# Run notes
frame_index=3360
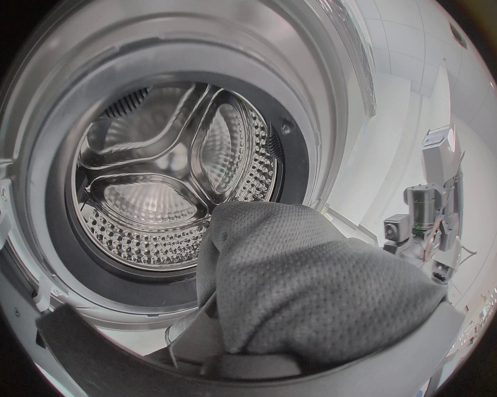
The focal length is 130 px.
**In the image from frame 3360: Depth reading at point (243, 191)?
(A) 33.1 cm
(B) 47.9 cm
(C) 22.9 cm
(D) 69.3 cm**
B

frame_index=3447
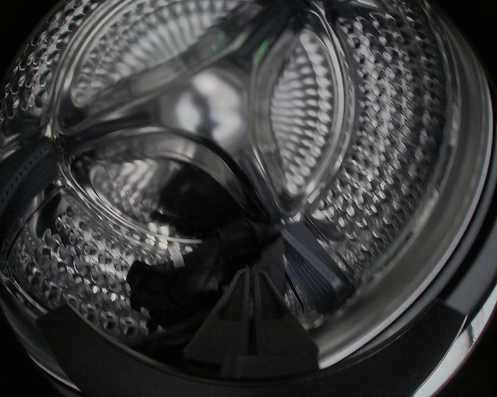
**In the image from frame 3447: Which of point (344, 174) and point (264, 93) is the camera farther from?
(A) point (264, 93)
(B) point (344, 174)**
B

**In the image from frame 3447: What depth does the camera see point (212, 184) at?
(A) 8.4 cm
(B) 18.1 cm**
B

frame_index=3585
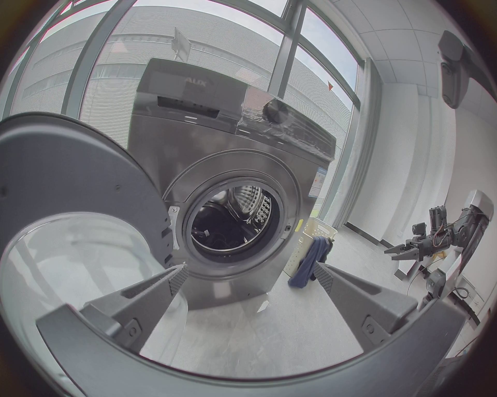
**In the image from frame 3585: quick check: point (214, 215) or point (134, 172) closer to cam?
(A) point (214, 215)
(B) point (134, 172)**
B

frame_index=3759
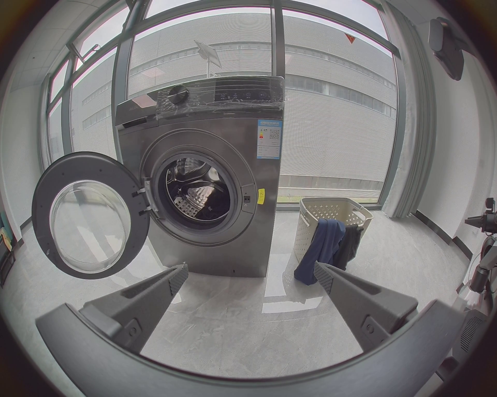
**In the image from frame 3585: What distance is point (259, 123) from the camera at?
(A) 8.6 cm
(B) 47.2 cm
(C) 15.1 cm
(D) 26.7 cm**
D

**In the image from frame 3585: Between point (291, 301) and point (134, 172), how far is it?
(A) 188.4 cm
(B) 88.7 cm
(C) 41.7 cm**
B

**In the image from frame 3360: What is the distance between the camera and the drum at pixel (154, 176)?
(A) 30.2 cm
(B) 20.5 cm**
A

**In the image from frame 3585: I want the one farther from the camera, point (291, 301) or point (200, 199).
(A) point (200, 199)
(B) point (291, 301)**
B

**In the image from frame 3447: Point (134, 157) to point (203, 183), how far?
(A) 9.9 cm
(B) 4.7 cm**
A

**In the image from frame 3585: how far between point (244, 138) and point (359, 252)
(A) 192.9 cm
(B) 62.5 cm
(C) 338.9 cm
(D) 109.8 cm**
A

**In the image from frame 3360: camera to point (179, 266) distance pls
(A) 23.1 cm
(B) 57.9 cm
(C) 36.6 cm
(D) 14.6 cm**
A

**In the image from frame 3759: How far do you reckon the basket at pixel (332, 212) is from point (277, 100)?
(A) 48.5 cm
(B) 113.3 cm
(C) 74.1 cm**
C

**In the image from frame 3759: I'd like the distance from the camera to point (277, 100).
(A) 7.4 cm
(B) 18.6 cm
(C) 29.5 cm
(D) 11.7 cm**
C

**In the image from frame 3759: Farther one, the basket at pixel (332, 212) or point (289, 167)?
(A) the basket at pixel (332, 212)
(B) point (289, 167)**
B

